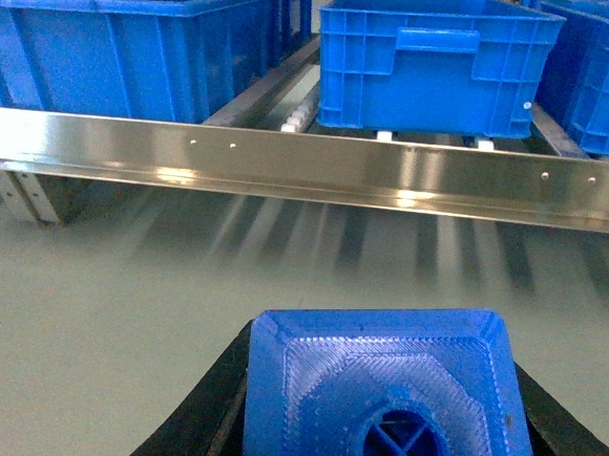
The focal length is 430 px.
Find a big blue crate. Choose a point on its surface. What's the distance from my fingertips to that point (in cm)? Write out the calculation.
Where the fingertips would meet: at (370, 327), depth ≈ 10.0 cm
Big blue crate: at (437, 60), depth ≈ 58.4 cm
Forward = object depth - fingertip depth = 58.4 - 10.0 = 48.4 cm
Right of the fingertips ≈ 13.5 cm
Down from the fingertips ≈ -26.2 cm
Distance = √(forward² + right² + down²) = √(48.4² + 13.5² + (-26.2)²) = 56.7 cm
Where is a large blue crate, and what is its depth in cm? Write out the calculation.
Position in the image: (356, 390)
Edges: (248, 391), (518, 391)
Span in pixels = 518 - 248 = 270 px
Physical span ≈ 4.2 cm
Distance = focal length · physical span / span in pixels = 430 · 4.2 / 270 = 6.7 cm
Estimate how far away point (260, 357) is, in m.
0.067
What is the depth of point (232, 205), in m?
1.083
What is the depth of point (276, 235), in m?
0.996
